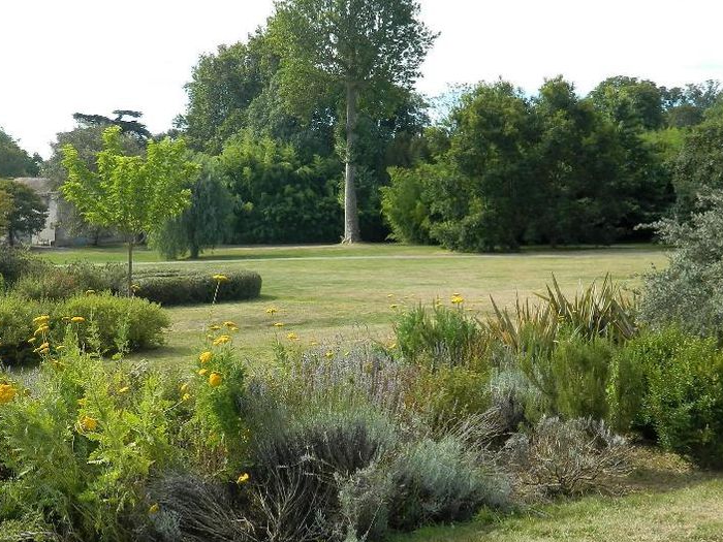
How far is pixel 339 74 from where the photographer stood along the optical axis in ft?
151

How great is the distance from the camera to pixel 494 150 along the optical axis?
37319 mm

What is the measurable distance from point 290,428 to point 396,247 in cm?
3787

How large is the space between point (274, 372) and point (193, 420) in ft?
4.41

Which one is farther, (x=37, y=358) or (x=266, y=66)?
(x=266, y=66)

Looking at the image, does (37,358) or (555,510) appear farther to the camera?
(37,358)

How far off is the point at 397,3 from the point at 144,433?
44369mm

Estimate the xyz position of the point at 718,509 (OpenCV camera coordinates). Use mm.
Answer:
(1803, 1207, 4660)

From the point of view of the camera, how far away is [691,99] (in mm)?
80912

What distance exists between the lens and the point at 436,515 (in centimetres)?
447

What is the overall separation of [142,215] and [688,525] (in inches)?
609

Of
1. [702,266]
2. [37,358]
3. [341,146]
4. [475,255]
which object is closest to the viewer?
[702,266]

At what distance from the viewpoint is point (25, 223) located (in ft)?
146

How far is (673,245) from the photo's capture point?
27.9ft

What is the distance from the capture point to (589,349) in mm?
6042

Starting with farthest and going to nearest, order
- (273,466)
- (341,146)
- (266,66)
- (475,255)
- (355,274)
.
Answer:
(266,66) > (341,146) > (475,255) > (355,274) > (273,466)

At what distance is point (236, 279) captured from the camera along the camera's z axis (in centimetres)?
1780

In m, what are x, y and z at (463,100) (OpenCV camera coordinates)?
(4.87, -8.19, 42.73)

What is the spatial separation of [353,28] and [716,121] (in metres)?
17.9

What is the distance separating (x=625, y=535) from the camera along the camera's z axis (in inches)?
166

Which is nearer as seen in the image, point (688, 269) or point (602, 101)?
point (688, 269)

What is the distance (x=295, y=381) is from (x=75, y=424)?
1346 millimetres

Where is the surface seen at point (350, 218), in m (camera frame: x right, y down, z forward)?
(-0.57, -2.71, 45.53)
